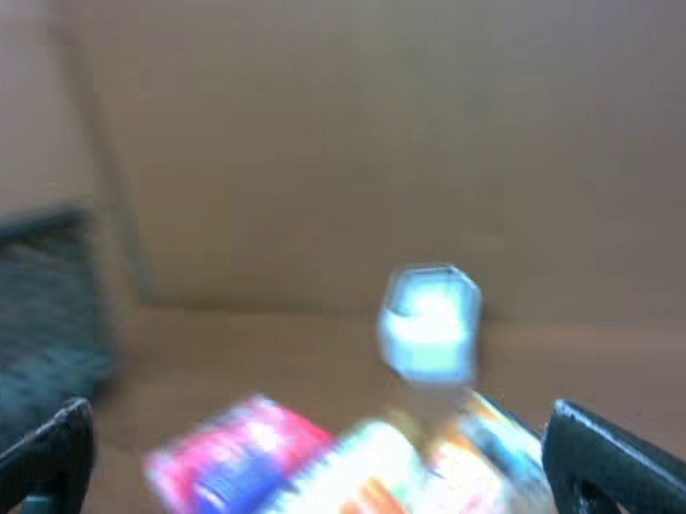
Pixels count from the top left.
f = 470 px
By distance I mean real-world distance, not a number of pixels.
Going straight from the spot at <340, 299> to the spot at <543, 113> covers 399 millimeters.
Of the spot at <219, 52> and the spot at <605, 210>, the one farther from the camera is the spot at <219, 52>.
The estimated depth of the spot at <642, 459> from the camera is 70 millimeters.
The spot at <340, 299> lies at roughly 764 millimeters from the camera.
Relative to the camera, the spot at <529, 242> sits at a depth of 598 millimeters.
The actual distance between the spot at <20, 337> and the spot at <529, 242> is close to 638 millimeters.
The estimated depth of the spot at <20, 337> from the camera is 535 millimeters.
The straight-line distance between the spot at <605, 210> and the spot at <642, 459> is 548 millimeters.
